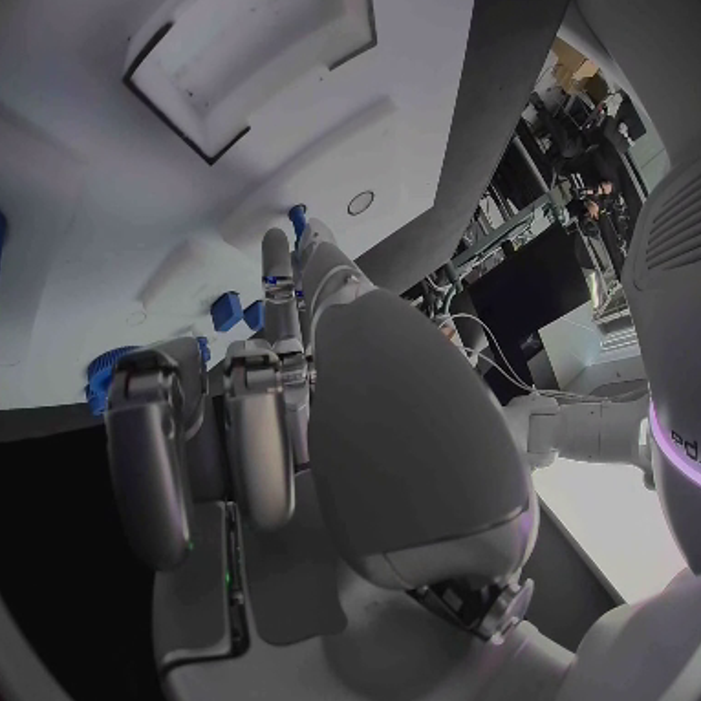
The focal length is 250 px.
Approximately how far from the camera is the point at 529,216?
37.77 inches

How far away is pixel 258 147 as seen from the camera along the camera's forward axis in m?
0.089

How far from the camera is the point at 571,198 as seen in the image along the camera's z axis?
72.21 inches

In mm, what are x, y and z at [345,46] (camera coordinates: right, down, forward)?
(-3, -77, 54)

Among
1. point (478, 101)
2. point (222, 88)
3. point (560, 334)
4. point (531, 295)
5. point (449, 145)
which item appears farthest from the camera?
point (560, 334)

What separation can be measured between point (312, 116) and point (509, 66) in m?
0.153

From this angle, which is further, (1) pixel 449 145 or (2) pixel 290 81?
(1) pixel 449 145

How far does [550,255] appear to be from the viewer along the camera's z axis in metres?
0.952

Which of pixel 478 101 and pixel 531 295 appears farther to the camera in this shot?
pixel 531 295

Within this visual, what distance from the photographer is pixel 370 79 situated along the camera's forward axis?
8.4cm

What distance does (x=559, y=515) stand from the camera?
143.3cm

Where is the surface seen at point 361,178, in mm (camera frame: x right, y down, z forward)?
(7, -90, 145)

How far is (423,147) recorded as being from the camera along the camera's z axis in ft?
0.490

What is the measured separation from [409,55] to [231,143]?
0.291 feet

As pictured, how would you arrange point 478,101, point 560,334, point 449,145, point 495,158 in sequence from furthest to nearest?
1. point 560,334
2. point 495,158
3. point 449,145
4. point 478,101

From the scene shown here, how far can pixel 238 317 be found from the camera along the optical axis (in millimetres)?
172

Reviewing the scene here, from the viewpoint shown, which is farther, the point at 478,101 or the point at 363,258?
the point at 363,258

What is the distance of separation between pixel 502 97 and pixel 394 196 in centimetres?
12.0

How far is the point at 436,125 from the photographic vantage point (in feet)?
0.437

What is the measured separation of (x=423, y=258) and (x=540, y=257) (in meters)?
1.012

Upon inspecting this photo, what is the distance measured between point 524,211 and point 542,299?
1.280 ft

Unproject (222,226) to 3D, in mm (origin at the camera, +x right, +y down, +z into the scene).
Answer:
(-71, -53, 118)

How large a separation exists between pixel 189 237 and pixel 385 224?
179 millimetres
